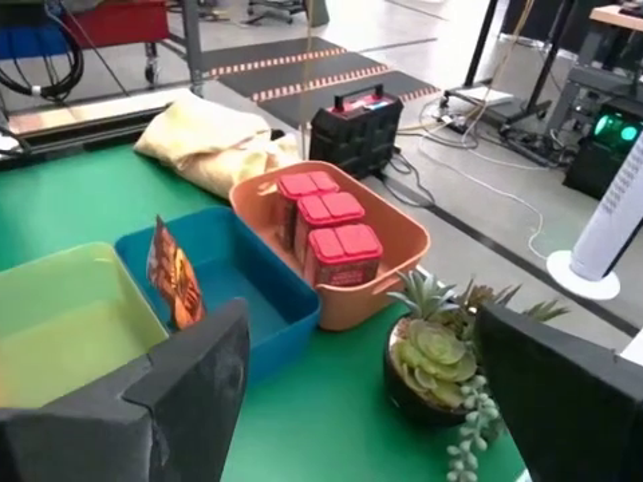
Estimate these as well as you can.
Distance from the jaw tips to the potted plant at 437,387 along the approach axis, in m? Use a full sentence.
Measured along the approach axis, the fingertips are short of the potted plant at 437,387 by 0.179 m.
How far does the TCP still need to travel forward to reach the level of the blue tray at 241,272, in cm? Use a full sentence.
For the fingertips to be even with the blue tray at 241,272, the arm must advance 35.4 cm.
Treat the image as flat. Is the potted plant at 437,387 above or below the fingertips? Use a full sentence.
The potted plant at 437,387 appears below the fingertips in the image.
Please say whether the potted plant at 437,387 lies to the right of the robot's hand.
yep
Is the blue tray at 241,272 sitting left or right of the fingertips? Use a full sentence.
To reach the blue tray at 241,272, the hand has to go left.
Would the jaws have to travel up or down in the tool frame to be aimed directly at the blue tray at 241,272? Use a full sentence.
In the gripper frame, pointing straight at the blue tray at 241,272 requires the gripper to move down.
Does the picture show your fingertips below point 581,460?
Nope.
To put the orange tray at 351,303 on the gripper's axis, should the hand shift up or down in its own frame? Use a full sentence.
For pointing at the orange tray at 351,303, the required vertical shift in the tool frame is down.
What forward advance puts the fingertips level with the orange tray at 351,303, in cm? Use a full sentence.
The forward offset of the orange tray at 351,303 from the gripper's fingertips along the gripper's pointing direction is 26.1 cm.
